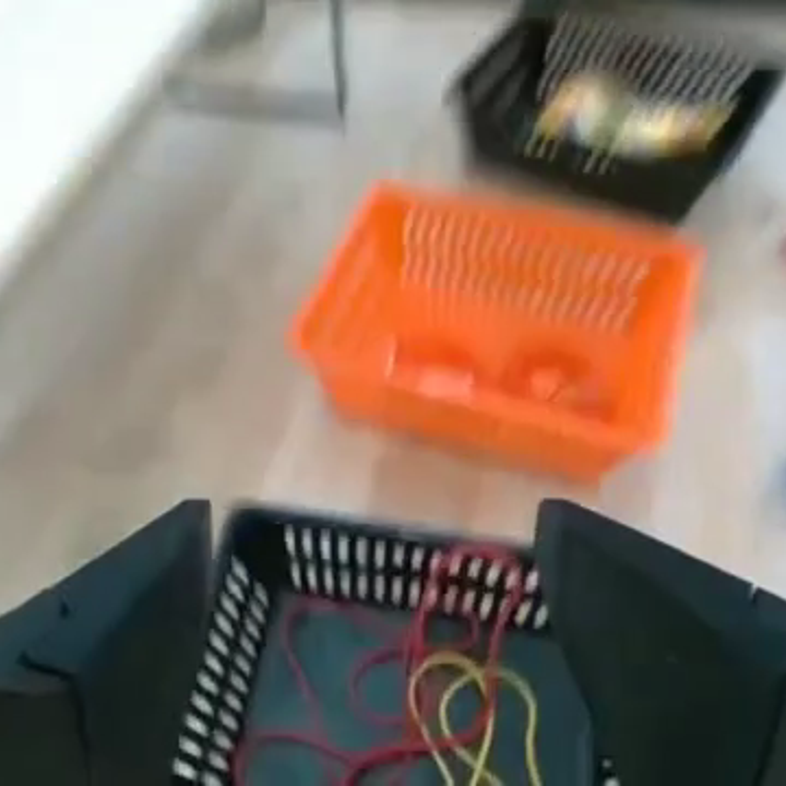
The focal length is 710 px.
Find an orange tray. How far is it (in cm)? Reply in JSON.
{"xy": [487, 330], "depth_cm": 36.6}
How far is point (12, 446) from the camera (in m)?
0.367
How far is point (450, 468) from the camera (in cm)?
33.2
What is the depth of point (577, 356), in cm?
35.2
